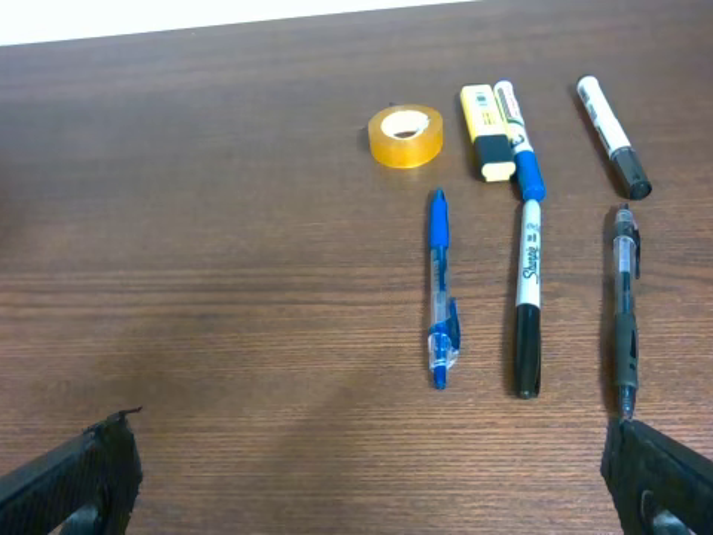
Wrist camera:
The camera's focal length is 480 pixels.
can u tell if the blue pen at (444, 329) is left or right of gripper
right

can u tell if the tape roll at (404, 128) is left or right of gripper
right

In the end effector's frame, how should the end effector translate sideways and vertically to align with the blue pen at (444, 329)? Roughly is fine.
right by 3 cm, down by 6 cm

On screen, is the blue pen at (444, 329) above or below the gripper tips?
above

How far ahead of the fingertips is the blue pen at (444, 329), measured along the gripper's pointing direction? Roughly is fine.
14 cm

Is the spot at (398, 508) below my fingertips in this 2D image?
yes

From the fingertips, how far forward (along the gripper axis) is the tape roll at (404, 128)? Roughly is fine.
29 cm

